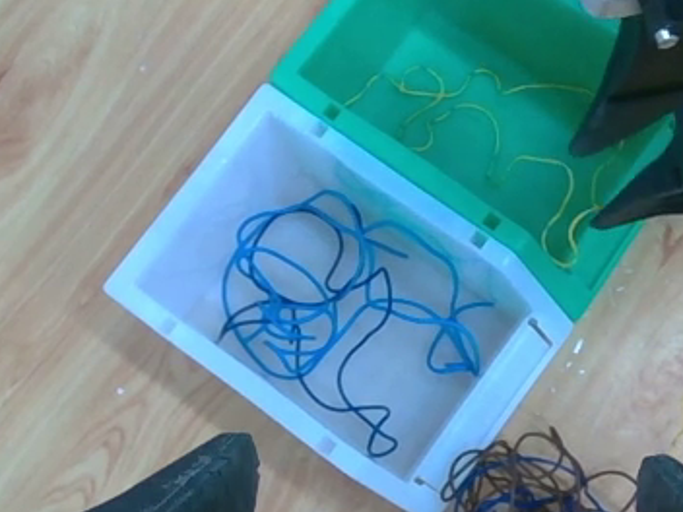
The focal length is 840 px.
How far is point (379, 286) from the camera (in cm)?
44.5
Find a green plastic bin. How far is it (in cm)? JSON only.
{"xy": [453, 14], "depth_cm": 46.2}
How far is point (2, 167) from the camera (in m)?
0.463
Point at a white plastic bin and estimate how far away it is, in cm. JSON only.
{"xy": [280, 156], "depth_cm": 41.9}
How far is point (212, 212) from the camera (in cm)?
40.0
